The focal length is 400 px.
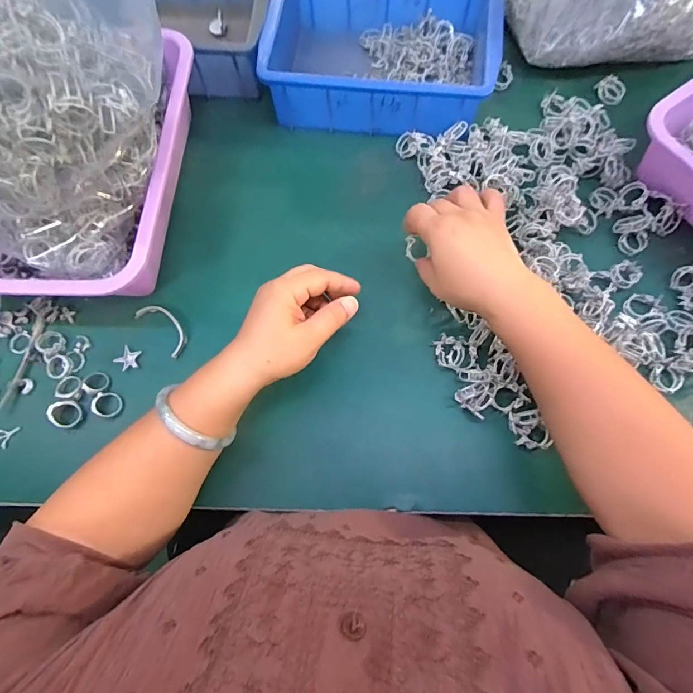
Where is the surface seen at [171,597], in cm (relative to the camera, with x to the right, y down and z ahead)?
(-9.8, 14.0, 22.3)

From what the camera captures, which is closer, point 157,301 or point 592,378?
point 592,378

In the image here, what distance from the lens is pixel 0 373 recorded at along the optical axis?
390 millimetres

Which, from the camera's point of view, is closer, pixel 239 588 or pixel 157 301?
pixel 239 588

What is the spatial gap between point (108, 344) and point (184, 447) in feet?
0.538

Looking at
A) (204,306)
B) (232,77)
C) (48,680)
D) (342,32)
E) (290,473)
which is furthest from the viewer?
(342,32)

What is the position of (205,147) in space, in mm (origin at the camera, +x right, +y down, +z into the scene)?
(-165, -233, 466)

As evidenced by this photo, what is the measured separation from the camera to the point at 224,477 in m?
0.367

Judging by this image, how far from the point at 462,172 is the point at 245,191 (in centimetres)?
24.0

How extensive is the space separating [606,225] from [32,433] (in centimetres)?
59.8

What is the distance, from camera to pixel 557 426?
0.288 meters

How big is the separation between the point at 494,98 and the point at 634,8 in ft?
0.469

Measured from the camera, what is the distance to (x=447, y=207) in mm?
336

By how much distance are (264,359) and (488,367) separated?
0.207 m

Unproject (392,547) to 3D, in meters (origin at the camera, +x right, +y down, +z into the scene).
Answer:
(0.030, 0.132, 0.263)

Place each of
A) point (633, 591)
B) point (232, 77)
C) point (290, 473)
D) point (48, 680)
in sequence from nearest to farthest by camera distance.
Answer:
point (48, 680) < point (633, 591) < point (290, 473) < point (232, 77)

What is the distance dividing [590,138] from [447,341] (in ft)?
0.908

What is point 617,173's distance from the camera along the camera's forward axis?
41.8cm

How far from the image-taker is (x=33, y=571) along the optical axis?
9.58 inches

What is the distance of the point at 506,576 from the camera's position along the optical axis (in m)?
0.241

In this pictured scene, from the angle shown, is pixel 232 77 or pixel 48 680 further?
pixel 232 77

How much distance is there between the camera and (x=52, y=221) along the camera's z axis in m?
0.337

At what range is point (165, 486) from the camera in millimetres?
309
